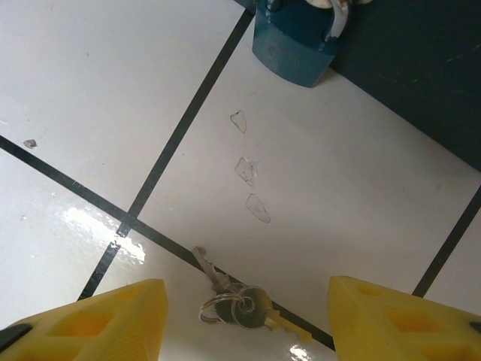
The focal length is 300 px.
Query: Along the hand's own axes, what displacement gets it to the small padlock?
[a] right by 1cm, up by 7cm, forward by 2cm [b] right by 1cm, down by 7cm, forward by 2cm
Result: [a]
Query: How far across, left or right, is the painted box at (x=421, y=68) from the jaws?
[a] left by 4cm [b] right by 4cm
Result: [b]
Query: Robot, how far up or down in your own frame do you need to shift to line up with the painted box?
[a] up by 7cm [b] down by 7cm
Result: [a]
